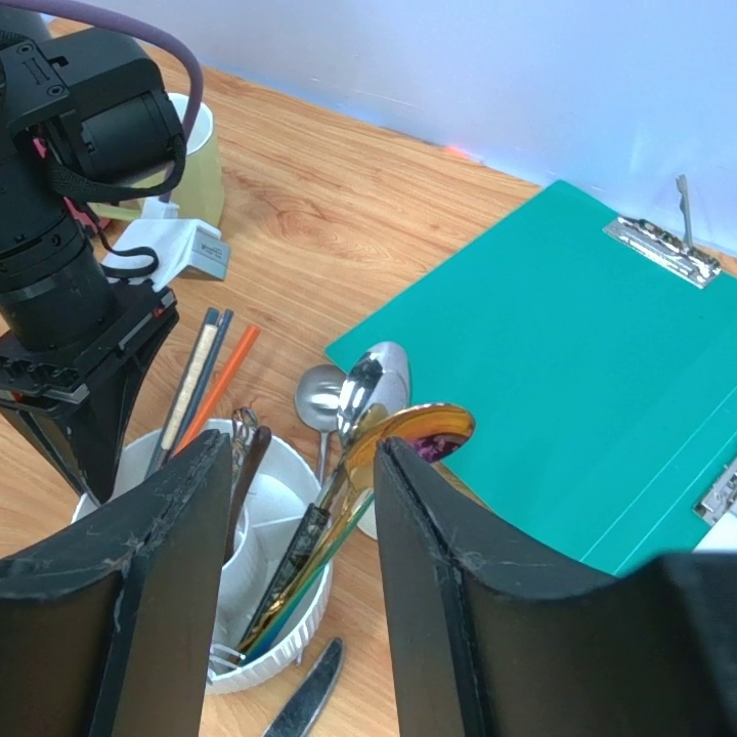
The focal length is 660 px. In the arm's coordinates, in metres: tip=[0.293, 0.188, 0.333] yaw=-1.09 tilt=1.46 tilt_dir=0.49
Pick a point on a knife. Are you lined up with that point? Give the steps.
Knife: at (314, 699)
Where the gripper would land if lowered straight down: (322, 667)
Offset right in the picture ~ -0.004 m
Offset up in the picture ~ -0.018 m
Picture right, in the arm's axes = (cos(yaw), sin(yaw)) = (cos(-1.09), sin(-1.09)) = (0.462, -0.887)
Picture up, in the arm's axes = (-sin(yaw), cos(yaw)) = (0.887, 0.462)
Move = offset right * picture right + offset up * picture up = -0.004 * (0.462, -0.887) + (-0.018) * (0.887, 0.462) = (-0.018, -0.005) m
Goal = tip + move = (0.293, 0.188) + (-0.018, -0.005) = (0.275, 0.183) m
Distance to move = sqrt((-0.018)**2 + (-0.005)**2) = 0.019 m
Lined up (within 0.02 m)? 0.019 < 0.02, so yes
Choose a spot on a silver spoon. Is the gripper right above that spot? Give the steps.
Silver spoon: at (323, 377)
Where the gripper would land if lowered straight down: (322, 667)
Offset right in the picture ~ 0.004 m
Offset up in the picture ~ 0.201 m
Picture right, in the arm's axes = (cos(yaw), sin(yaw)) = (cos(-1.09), sin(-1.09)) = (0.462, -0.887)
Picture up, in the arm's axes = (-sin(yaw), cos(yaw)) = (0.887, 0.462)
Move = offset right * picture right + offset up * picture up = 0.004 * (0.462, -0.887) + 0.201 * (0.887, 0.462) = (0.180, 0.089) m
Goal = tip + move = (0.293, 0.188) + (0.180, 0.089) = (0.473, 0.277) m
Distance to move = sqrt(0.180**2 + 0.089**2) = 0.201 m
Lined up (within 0.02 m)? 0.201 >= 0.02, so no
